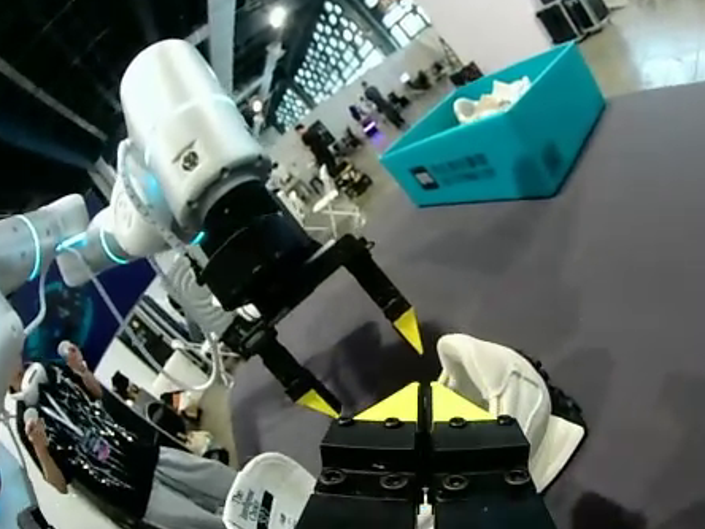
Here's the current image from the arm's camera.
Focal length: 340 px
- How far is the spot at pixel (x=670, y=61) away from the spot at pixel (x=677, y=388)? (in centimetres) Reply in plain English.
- 354.2 cm
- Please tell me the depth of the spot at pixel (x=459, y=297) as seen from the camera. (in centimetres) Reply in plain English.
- It's roughly 40.2 cm from the lens.
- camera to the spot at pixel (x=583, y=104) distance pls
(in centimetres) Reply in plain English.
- The spot at pixel (x=583, y=104) sits about 41.0 cm away.
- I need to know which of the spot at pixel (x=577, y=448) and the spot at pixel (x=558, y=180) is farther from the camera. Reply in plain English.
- The spot at pixel (x=558, y=180) is deeper.
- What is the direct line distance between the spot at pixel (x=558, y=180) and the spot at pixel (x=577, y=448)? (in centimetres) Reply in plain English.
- Approximately 36.1 cm.
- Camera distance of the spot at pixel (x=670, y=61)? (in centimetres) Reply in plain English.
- Somewhere near 154.6 cm.
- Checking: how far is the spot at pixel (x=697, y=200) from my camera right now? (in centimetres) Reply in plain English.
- Around 19.4 cm.
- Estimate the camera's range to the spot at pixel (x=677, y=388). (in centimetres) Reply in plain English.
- 13.5 cm.
